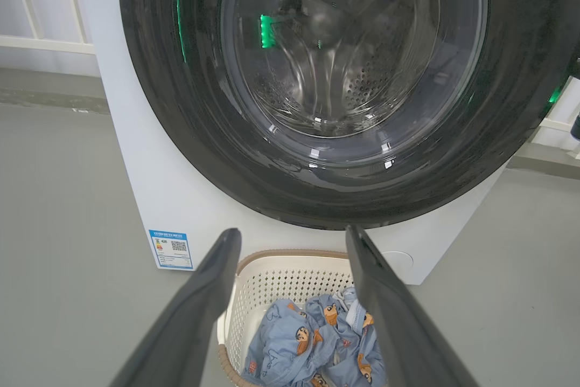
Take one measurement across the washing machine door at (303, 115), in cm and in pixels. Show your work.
True size ≈ 44.7 cm
Edge pixels: (156, 115), (543, 115)
Size in pixels = 543 - 156 = 387 px
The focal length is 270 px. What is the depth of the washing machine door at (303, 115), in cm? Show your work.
Distance = focal length · true size / size in pixels = 270 · 44.7 / 387 = 31.2 cm
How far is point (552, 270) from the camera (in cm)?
71.9
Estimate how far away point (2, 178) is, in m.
0.668
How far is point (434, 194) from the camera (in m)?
0.367
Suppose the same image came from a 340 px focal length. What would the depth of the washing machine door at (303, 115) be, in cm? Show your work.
Distance = focal length · true size / size in pixels = 340 · 44.7 / 387 = 39.3 cm
